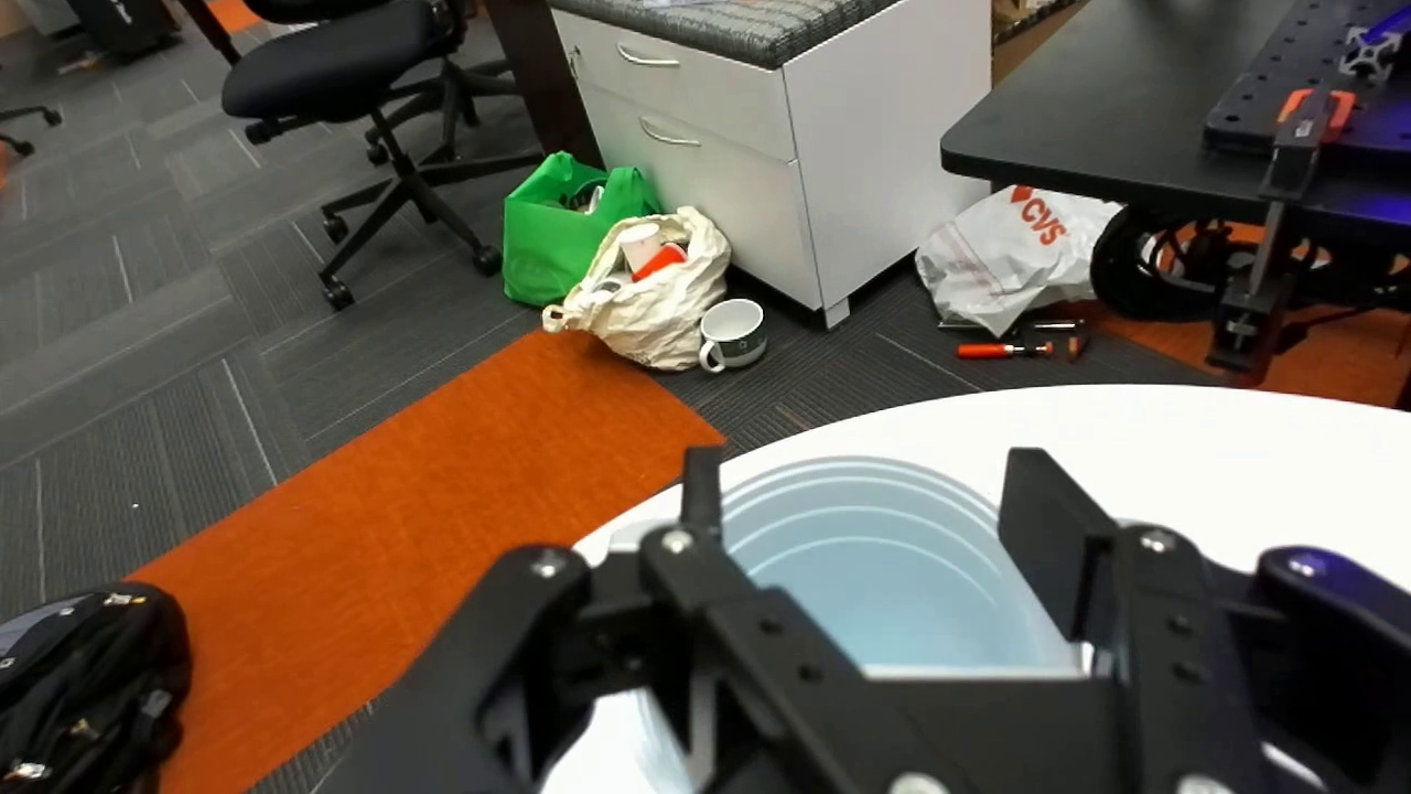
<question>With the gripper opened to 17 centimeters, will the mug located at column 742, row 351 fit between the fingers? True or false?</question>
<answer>true</answer>
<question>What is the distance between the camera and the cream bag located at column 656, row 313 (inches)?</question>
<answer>55.5 inches</answer>
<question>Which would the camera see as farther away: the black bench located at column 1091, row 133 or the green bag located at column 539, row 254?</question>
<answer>the green bag</answer>
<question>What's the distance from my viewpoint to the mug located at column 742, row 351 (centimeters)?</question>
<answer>141.2 centimeters</answer>
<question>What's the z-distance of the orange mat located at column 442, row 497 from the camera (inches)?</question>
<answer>53.5 inches</answer>
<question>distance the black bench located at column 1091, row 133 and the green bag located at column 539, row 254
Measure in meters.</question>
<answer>1.277 meters</answer>
